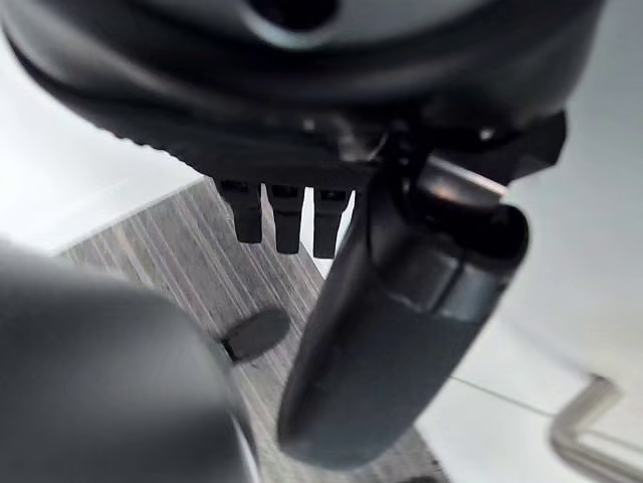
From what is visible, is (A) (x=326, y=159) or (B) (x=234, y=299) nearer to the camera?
(A) (x=326, y=159)

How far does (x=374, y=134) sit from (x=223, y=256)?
69.6 centimetres

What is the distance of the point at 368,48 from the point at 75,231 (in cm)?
75.6

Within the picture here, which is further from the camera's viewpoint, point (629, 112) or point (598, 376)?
point (598, 376)

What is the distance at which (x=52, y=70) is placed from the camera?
0.047 metres

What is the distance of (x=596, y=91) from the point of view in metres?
0.107

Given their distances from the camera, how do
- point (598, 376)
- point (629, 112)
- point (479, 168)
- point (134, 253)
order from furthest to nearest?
point (134, 253) → point (598, 376) → point (629, 112) → point (479, 168)

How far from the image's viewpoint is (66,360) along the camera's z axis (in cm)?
8.9

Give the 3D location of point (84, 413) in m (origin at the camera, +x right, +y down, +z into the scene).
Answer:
(-0.070, 0.044, 0.084)

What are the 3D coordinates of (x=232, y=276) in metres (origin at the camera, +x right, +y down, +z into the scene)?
(-0.234, 0.052, 0.692)

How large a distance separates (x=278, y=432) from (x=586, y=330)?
165 millimetres

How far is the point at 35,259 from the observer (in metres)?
0.112

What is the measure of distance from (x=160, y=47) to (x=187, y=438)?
0.110 meters

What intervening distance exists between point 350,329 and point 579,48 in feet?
0.179

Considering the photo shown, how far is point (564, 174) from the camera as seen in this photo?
0.129 metres

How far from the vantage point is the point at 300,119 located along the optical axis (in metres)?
0.050

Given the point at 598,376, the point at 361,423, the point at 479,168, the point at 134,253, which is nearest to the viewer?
the point at 479,168

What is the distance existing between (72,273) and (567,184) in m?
0.202

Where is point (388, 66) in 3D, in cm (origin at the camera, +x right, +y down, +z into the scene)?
(0.8, -2.7, 4.4)

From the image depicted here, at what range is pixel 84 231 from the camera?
61.1cm

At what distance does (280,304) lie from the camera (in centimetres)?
70.2

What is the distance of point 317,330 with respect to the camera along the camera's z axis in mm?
69

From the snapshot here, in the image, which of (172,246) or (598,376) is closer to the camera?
(598,376)
